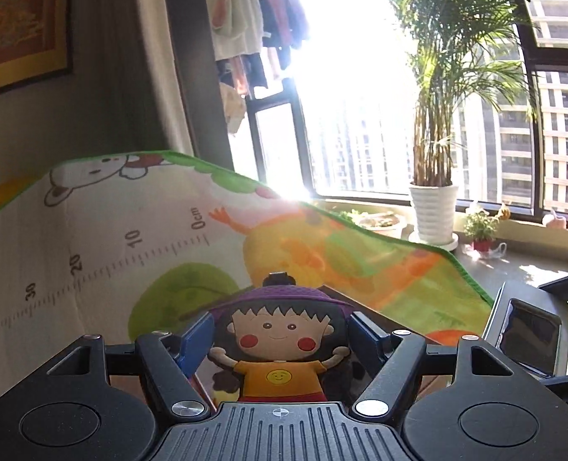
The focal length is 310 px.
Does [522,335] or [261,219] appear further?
[261,219]

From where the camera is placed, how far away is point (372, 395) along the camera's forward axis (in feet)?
0.212

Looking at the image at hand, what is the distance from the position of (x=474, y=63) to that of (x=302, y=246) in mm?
1628

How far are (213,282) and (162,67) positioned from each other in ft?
1.840

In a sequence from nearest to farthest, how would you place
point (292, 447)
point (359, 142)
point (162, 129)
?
1. point (292, 447)
2. point (162, 129)
3. point (359, 142)

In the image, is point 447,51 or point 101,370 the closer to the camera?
point 101,370

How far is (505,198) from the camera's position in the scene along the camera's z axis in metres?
1.580

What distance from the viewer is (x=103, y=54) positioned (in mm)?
910

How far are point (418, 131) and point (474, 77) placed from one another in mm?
487

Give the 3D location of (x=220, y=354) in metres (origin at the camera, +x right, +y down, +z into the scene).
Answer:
(-0.029, 0.058, 0.135)

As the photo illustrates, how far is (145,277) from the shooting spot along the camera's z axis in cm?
39.2

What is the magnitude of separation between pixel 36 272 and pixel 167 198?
259mm

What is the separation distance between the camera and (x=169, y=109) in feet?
2.195

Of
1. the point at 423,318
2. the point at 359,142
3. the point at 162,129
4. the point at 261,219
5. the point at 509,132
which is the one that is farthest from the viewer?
the point at 359,142

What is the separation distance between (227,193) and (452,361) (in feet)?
1.639

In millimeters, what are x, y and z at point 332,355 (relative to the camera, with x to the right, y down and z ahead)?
(22, 57, 133)

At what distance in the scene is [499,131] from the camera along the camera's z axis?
4.801 ft

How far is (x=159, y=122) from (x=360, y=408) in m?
0.741

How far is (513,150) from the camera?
56.53 inches

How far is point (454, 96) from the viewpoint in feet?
4.735

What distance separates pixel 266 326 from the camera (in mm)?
141

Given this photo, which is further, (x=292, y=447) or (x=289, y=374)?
(x=289, y=374)

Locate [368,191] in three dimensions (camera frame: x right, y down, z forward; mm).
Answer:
(710, -335, 2547)
